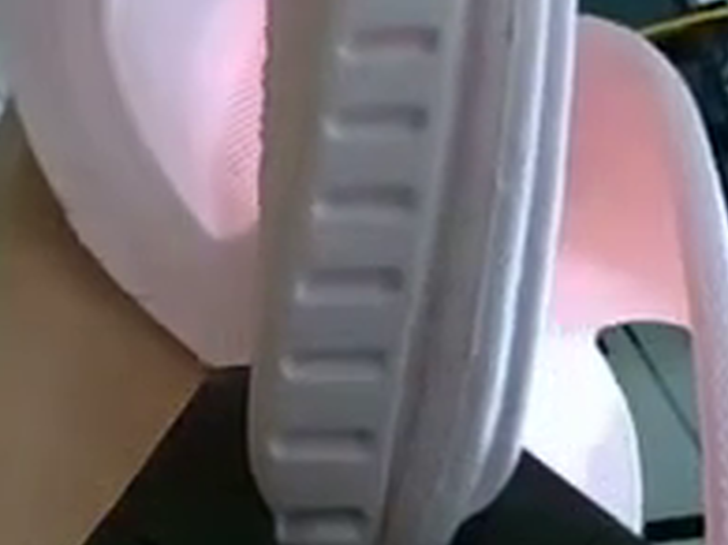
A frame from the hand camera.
the depth at point <532, 57>? Roughly is fine.
=> About 8 centimetres
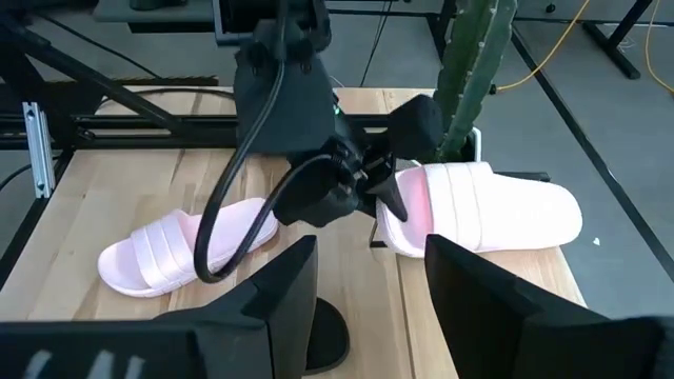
the depth at point <325, 260>? Roughly is fine.
=> About 53 centimetres
